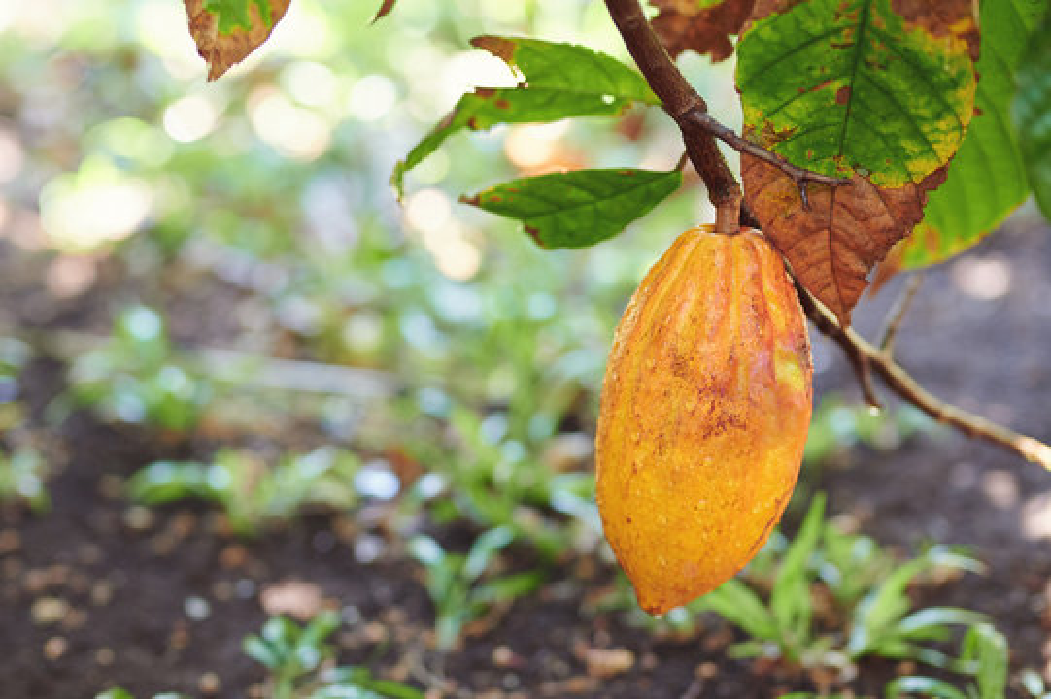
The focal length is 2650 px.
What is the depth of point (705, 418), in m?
1.082
